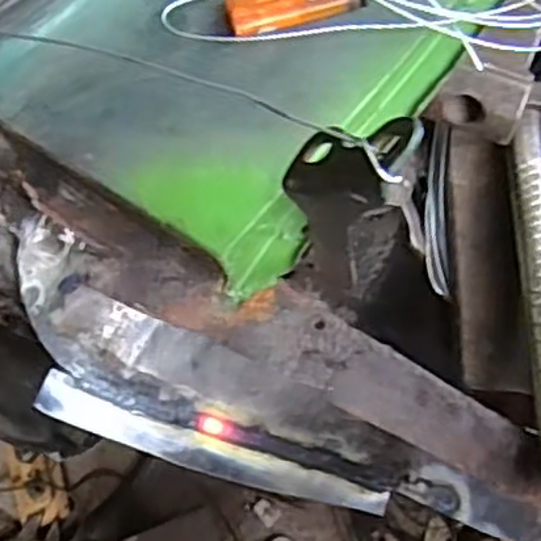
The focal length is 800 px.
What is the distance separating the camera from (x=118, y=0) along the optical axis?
410mm

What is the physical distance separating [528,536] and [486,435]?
0.07 metres

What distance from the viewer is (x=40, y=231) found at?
0.43m

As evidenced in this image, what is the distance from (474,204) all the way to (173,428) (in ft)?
0.76

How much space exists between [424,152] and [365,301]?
103mm

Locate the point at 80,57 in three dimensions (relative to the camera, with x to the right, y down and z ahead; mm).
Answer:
(-98, -110, 406)

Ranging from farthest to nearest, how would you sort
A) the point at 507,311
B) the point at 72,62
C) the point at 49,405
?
the point at 49,405
the point at 507,311
the point at 72,62

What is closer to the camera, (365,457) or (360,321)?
(365,457)

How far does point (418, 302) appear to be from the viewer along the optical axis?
510 millimetres

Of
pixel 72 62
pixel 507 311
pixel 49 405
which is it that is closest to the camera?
pixel 72 62

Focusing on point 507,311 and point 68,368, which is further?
point 68,368

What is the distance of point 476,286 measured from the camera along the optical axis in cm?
45.2

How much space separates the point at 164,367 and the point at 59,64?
205 mm

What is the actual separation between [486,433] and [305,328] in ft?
0.33

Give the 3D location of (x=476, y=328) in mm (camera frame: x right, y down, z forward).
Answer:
(112, 32, 437)

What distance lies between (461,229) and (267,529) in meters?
1.01

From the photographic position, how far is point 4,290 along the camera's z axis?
1.515 ft

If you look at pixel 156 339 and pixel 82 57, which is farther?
pixel 156 339

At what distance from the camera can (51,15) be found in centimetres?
40.3

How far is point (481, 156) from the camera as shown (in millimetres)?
498

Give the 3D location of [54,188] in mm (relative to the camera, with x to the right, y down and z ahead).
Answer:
(-115, -44, 421)

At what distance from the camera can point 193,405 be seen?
511mm

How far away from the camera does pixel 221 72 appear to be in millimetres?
409
